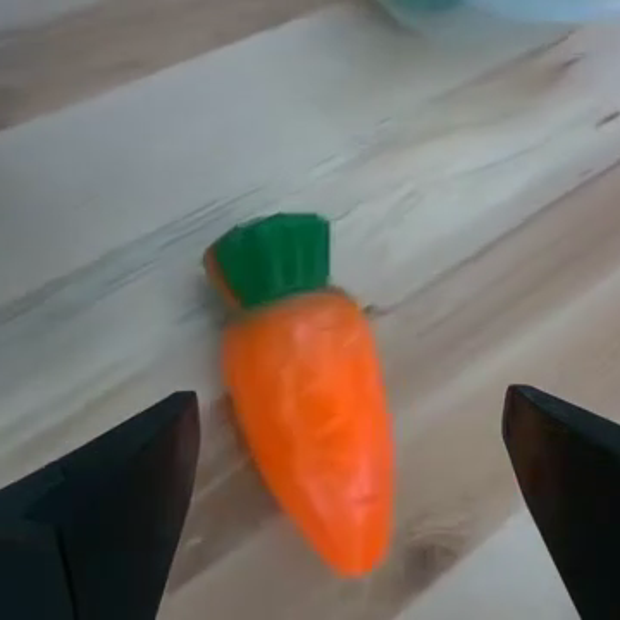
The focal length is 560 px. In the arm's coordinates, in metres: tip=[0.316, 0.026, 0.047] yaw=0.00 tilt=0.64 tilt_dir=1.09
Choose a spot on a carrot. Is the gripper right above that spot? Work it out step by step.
Carrot: at (302, 369)
Spot straight below the gripper: (311, 416)
Gap right in the picture ≈ -0.002 m
Gap up in the picture ≈ 0.011 m
Picture right, in the arm's axes = (cos(yaw), sin(yaw)) = (cos(0.00), sin(0.00)) = (1.000, 0.000)
Picture up, in the arm's axes = (-sin(yaw), cos(yaw)) = (0.000, 1.000)
Move = gap right × picture right + gap up × picture up = -0.002 × (1.000, 0.000) + 0.011 × (0.000, 1.000) = (-0.002, 0.011) m
Target = tip + move = (0.316, 0.026) + (-0.002, 0.011) = (0.314, 0.037) m
Length of the move = √((-0.002)² + 0.011²) = 0.011 m
Lined up (within 0.02 m)? 0.011 < 0.02, so yes
